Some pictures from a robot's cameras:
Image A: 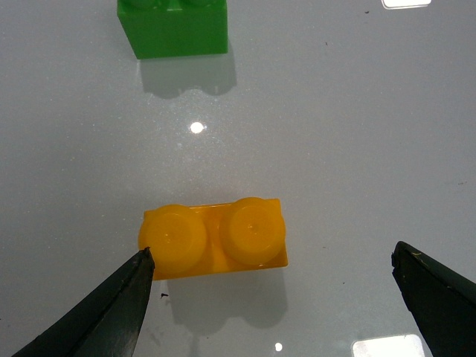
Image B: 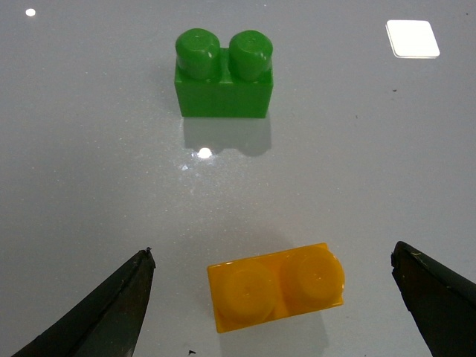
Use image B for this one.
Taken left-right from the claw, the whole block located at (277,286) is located 0.9 centimetres right.
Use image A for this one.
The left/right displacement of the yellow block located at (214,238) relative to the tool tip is 1.8 centimetres left.
